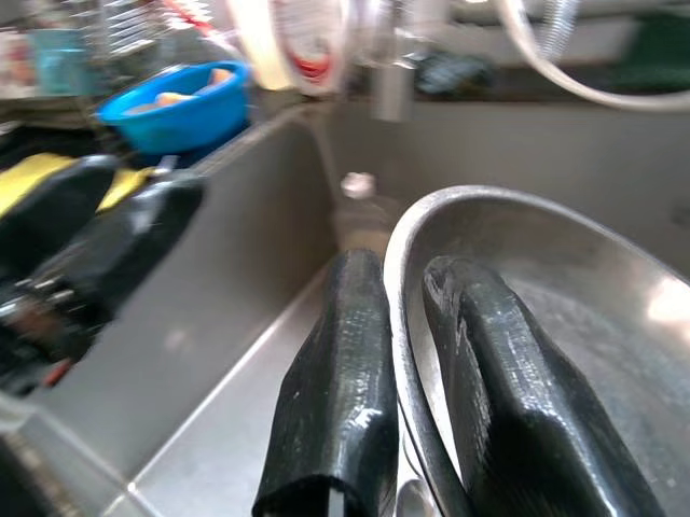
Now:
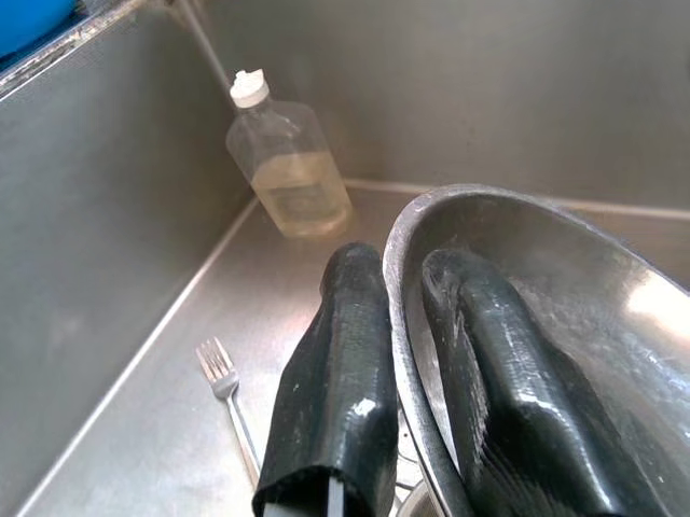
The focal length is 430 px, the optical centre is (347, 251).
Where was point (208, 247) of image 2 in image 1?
[295, 292]
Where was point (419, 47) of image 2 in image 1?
[484, 174]
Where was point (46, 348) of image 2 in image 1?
[183, 349]
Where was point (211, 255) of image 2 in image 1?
[295, 299]
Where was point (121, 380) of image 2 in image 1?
[220, 385]
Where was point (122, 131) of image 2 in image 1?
[260, 201]
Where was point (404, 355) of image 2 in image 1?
on the gripper
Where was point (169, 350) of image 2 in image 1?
[259, 368]
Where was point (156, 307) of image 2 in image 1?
[253, 333]
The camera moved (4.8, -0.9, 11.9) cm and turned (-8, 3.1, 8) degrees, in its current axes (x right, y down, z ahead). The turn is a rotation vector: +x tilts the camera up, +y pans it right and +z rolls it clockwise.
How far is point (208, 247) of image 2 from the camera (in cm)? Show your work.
Match in image 1: (295, 292)
Lens distortion: small
Corrected for the turn = (295, 292) rotated by (8, -3.1, -8) degrees = (274, 241)
Shift in x = 274 - 208 = 66 px
Pixels from centre = 274 - 347 = -73 px
Depth = (focal length * move right - pixels from centre * move ahead) / shift = (430 * 4.8 - (-73) * 11.9) / 66 = (2064 - (-868.7)) / 66 = 2932.7 / 66 = 44.4 cm
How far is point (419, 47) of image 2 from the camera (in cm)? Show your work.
Match in image 1: (484, 174)
Lens distortion: small
Corrected for the turn = (484, 174) rotated by (8, -3.1, -8) degrees = (447, 94)
Shift in y = 94 - 47 = 47 px
Pixels from centre = 94 - 251 = -157 px
Depth = (focal length * move down - pixels from centre * move ahead) / shift = (430 * (-0.9) - (-157) * 11.9) / 47 = (-387 - (-1868.3)) / 47 = 1481.3 / 47 = 31.5 cm
